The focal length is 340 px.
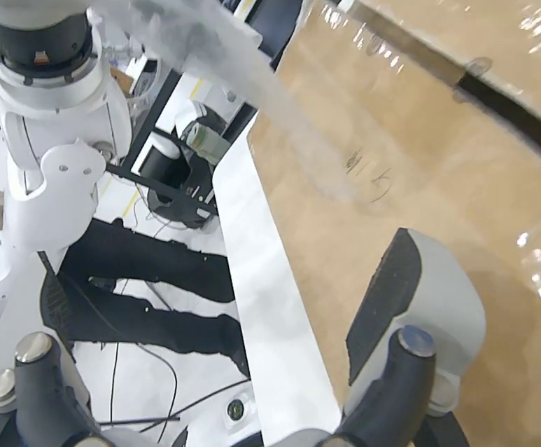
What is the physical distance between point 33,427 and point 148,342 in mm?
986

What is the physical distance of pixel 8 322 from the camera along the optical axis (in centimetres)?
8.0

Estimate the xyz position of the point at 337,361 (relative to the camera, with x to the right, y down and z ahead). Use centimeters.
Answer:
(3.1, 6.8, 16.9)

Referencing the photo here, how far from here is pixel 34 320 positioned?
0.261ft

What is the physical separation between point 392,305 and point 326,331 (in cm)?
10.3

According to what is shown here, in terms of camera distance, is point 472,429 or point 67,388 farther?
point 472,429

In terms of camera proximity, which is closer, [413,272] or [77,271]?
[413,272]

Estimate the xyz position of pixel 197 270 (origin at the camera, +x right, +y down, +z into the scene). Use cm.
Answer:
(-22.9, 15.5, 102.3)

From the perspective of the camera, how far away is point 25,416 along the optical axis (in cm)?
6.2

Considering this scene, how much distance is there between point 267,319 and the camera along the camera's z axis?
0.450 meters

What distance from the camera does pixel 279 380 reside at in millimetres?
402

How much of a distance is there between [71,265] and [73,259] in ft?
0.058

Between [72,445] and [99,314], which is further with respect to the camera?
[99,314]

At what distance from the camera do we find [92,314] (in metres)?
0.836

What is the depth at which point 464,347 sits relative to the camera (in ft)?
0.254

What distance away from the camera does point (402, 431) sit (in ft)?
0.217

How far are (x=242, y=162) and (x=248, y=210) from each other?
0.353 ft
